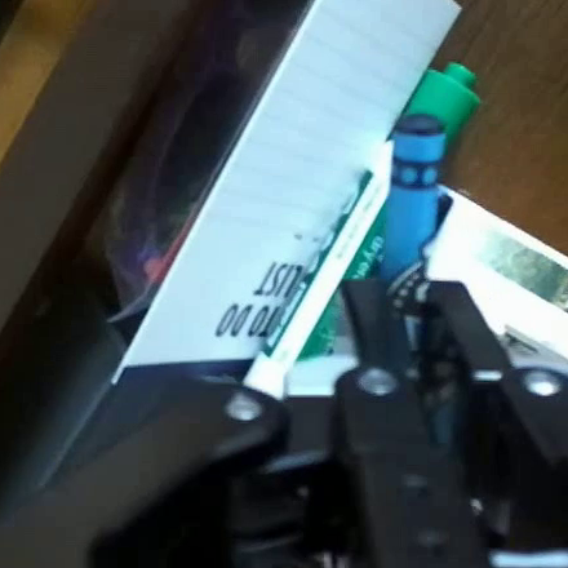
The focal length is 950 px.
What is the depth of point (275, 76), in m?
0.221
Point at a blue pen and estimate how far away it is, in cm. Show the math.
Pixel: (418, 134)
Edge pixels: (404, 272), (423, 115)
Apparent span = √((423 - 404)² + (272 - 115)²) = 158 px
Real span ≈ 2.6 cm
Distance from the camera = focal length · real span / apparent span = 950 · 2.6 / 158 = 15.6 cm
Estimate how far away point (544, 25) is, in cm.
28.3
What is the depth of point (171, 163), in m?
0.256
